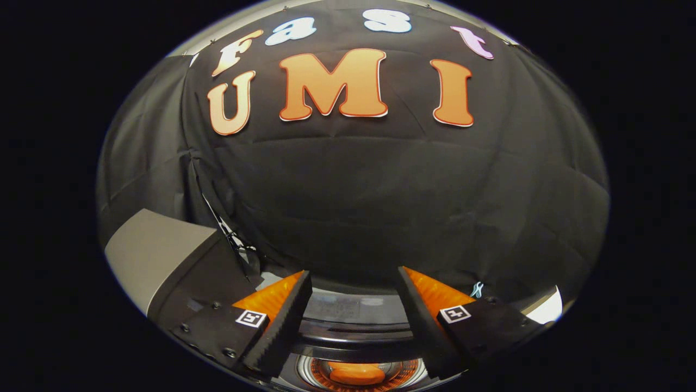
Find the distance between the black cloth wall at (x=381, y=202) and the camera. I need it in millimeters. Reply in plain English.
The range from the camera to the black cloth wall at (x=381, y=202) is 627 mm.
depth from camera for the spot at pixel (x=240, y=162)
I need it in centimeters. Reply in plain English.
The depth of the spot at pixel (x=240, y=162) is 62.6 cm.
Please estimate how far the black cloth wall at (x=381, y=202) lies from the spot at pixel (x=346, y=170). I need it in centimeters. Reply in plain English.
The Euclidean distance from the black cloth wall at (x=381, y=202) to the spot at pixel (x=346, y=170) measures 18.0 cm.
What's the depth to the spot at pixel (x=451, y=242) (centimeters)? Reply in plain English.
In this image, the depth of the spot at pixel (x=451, y=242) is roughly 66.5 cm.
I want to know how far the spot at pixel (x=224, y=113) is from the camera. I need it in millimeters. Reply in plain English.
The depth of the spot at pixel (x=224, y=113) is 509 mm.
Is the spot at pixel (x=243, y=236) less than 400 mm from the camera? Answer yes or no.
no
